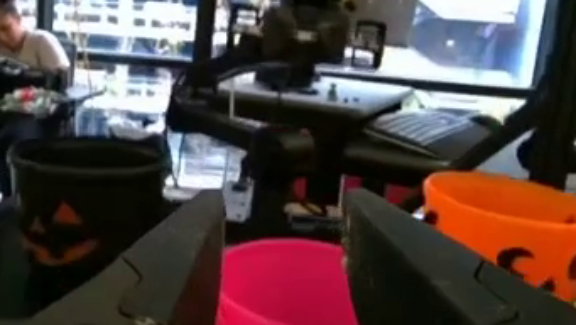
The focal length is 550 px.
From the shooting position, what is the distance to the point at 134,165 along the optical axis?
2.184ft

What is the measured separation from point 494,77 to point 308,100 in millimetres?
2861

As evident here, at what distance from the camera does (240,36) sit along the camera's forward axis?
2.138 feet

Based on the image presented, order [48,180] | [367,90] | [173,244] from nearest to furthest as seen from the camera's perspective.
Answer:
[173,244]
[48,180]
[367,90]

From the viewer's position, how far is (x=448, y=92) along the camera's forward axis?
365.4cm

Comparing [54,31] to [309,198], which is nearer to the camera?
[309,198]

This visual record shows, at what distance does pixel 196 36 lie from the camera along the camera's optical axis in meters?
1.292

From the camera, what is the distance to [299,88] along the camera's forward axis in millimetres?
1248

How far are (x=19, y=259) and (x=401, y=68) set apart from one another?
330.5 centimetres

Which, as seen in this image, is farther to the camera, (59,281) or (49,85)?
(49,85)

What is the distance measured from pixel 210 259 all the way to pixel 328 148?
1.078 m

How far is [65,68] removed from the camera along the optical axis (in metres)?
2.471

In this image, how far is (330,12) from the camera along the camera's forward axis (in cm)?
64.1

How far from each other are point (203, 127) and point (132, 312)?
856 mm

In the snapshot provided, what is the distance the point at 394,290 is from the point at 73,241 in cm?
51.3

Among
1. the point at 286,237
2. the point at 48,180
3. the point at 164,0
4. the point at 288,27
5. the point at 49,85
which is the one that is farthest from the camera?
the point at 164,0

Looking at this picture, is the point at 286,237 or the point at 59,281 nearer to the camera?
the point at 59,281

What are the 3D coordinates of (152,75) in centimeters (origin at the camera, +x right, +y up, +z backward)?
(-88.9, 57.0, -348.8)

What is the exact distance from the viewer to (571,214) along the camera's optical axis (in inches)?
25.17

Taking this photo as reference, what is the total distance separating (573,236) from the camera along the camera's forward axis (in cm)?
54.2

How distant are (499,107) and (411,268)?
3843mm

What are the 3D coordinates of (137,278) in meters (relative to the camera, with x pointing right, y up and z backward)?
(-0.019, -0.015, -0.069)

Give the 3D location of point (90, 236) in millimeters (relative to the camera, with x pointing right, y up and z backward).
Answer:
(-201, -75, -541)
